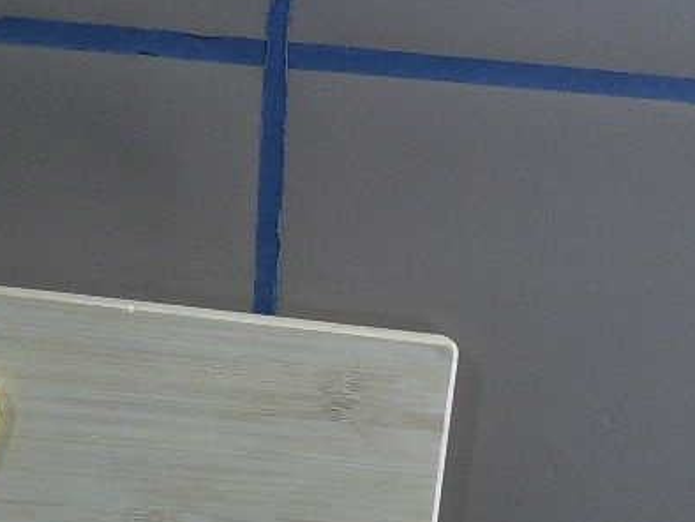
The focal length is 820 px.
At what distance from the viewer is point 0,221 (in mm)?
305

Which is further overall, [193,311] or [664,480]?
[664,480]

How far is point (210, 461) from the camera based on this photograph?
0.297 meters

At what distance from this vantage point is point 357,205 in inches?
12.37

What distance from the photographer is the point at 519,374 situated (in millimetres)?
320

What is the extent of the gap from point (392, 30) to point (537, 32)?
0.056 metres

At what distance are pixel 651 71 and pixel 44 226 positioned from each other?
0.239m

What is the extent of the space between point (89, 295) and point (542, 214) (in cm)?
17.4

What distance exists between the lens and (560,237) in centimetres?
32.0

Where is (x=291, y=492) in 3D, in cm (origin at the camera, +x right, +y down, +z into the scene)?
(-2.0, 8.5, 29.9)

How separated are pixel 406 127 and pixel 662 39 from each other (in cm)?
10.9

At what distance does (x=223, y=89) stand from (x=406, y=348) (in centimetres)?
11.7

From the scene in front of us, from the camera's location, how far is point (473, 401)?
0.319 meters

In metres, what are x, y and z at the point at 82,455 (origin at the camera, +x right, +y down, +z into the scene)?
(-0.093, 0.069, 0.293)

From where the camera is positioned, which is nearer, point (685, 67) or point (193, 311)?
point (193, 311)

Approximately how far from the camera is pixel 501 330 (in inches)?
12.57

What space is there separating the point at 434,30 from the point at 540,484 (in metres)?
0.183

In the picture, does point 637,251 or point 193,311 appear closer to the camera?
point 193,311

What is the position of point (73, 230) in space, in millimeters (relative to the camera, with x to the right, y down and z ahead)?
(-99, -11, 307)

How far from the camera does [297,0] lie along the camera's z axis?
0.311 meters

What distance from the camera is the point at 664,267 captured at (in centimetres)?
32.4
